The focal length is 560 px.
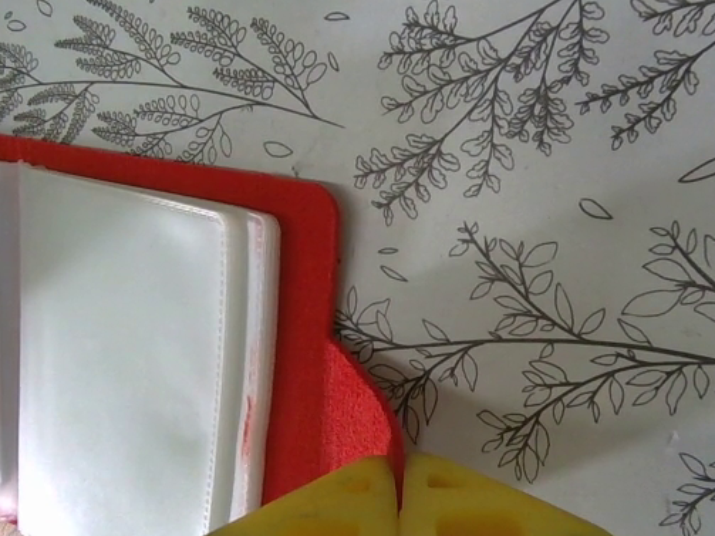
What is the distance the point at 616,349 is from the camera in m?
0.091

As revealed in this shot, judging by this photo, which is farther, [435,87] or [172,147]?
[172,147]

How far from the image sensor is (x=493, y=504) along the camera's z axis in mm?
71

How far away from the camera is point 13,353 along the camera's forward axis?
0.145 meters

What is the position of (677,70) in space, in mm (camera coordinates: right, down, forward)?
(49, -30, 82)

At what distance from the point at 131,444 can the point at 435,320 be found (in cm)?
7.8

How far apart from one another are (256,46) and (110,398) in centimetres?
8.5

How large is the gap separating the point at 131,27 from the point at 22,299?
0.070 m

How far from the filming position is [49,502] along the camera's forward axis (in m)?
0.147

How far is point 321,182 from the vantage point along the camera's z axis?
0.358ft

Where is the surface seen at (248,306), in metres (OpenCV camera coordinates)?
(-0.022, 0.008, 0.112)

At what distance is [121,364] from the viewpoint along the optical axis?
0.128 metres

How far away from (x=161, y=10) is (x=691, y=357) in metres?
0.122

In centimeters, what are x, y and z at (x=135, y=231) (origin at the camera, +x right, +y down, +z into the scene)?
(-4.7, -0.8, 12.1)

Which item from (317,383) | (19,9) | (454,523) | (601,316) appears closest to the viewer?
(454,523)

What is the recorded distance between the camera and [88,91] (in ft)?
0.428

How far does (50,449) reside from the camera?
0.143 metres

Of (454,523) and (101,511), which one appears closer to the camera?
(454,523)

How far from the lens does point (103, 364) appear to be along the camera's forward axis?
0.428 feet

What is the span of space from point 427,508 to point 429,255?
0.150 feet

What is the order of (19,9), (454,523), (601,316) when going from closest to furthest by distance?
(454,523) < (601,316) < (19,9)

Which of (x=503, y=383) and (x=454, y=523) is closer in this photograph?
(x=454, y=523)

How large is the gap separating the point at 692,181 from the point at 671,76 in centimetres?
1.7
